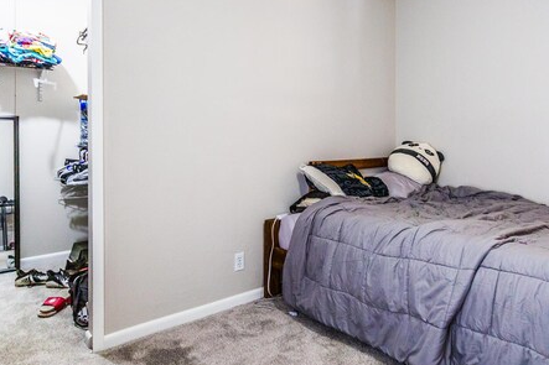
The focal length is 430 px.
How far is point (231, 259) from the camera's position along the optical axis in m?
2.80

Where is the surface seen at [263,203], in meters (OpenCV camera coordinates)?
(-0.07, 0.15, 2.94)

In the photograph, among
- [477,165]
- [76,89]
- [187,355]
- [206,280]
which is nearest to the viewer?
[187,355]

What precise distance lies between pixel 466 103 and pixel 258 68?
167cm

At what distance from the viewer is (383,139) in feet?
12.1

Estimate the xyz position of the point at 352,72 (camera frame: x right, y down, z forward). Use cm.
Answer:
(64, -89, 343)

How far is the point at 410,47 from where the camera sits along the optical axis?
11.9 ft

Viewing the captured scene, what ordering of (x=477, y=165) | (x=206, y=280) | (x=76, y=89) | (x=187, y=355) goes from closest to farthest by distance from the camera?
1. (x=187, y=355)
2. (x=206, y=280)
3. (x=477, y=165)
4. (x=76, y=89)

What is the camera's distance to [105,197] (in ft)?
7.53

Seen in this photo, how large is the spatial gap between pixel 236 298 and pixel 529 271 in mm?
1818

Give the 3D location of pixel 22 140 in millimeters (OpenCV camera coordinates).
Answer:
(-2072, -346, 3748)

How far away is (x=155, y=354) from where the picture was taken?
86.8 inches

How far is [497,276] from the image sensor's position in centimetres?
163

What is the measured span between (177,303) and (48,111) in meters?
2.29

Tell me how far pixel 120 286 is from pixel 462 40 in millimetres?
2988

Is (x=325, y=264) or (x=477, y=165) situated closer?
(x=325, y=264)

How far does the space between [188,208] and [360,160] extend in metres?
1.52

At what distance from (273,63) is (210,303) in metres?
1.64

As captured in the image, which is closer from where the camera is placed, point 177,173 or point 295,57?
point 177,173

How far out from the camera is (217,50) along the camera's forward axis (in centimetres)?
266

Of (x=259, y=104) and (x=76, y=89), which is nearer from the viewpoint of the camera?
(x=259, y=104)

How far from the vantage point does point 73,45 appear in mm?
3953

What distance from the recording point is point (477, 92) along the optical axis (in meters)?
3.17
